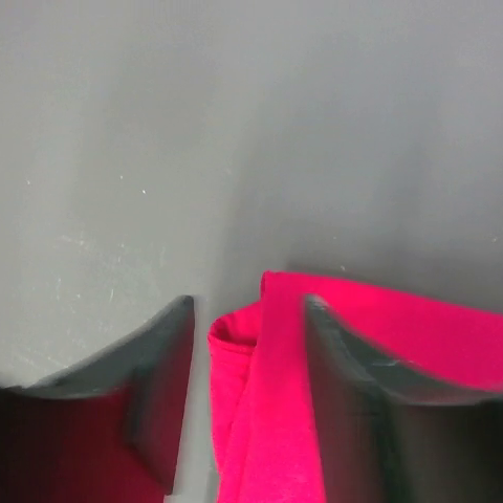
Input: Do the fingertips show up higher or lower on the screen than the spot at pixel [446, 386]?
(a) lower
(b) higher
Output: b
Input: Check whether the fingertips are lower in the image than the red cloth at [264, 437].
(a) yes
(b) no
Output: b
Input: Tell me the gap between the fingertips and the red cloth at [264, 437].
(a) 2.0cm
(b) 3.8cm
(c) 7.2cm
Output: c
